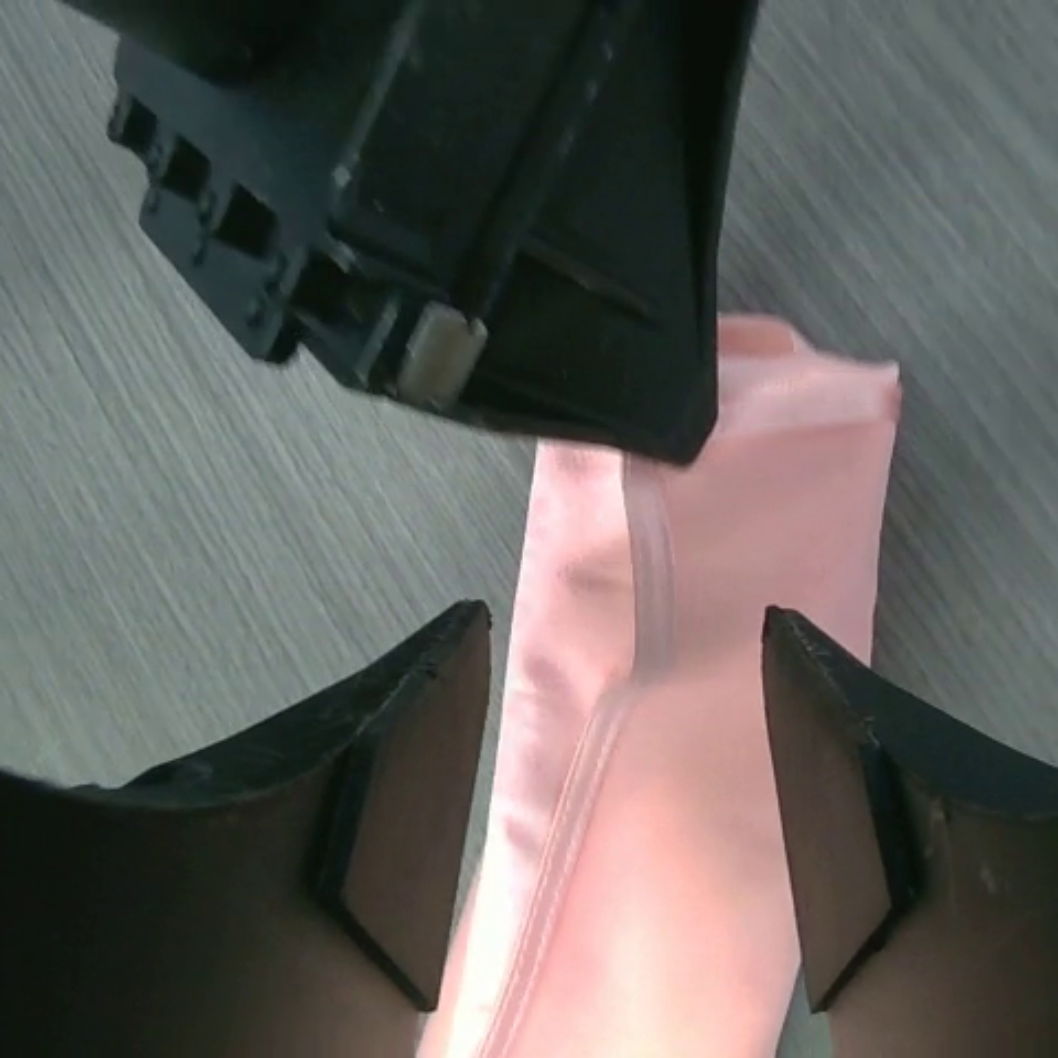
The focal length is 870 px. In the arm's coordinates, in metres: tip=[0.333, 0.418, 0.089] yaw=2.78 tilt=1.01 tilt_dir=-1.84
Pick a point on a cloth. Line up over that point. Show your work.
Cloth: at (627, 926)
Where the gripper would land: (650, 633)
Error right in the image ≈ -0.007 m
Error up in the image ≈ -0.066 m
Image right, in the arm's axes = (cos(yaw), sin(yaw)) = (cos(2.78), sin(2.78)) = (-0.935, 0.354)
Image up, in the arm's axes = (-sin(yaw), cos(yaw)) = (-0.354, -0.935)
Move = error right · image right + error up · image up = -0.007 · (-0.935, 0.354) + (-0.066) · (-0.354, -0.935) = (0.030, 0.059) m
Goal = tip + move = (0.333, 0.418) + (0.030, 0.059) = (0.363, 0.477) m
Distance to move = √(0.030² + 0.059²) = 0.066 m
Lined up before moving (within 0.02 m)? 0.066 ≥ 0.02, so no
